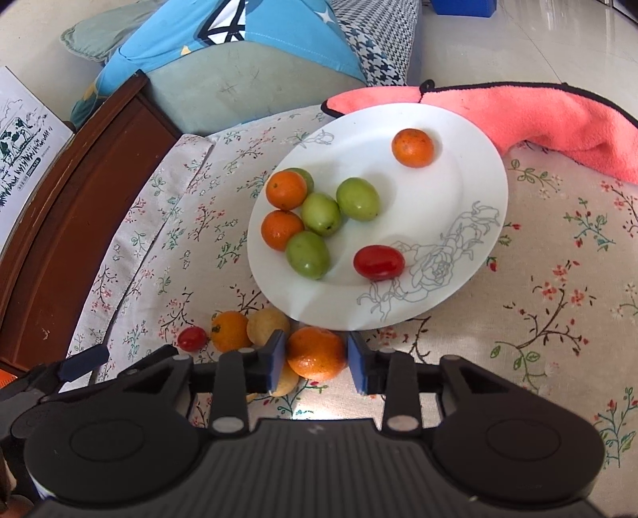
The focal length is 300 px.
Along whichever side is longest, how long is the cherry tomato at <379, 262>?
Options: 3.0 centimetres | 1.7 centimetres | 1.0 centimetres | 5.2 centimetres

3.0 centimetres

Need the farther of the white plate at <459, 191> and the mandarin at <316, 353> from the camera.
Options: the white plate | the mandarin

the white plate

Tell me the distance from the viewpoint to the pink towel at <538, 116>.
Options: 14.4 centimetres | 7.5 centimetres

14.4 centimetres

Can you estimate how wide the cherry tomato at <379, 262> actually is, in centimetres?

2.1 centimetres

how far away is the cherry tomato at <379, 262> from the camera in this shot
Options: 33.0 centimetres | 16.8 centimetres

16.8 centimetres

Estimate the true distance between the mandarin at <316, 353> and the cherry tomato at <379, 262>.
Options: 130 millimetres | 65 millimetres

65 millimetres

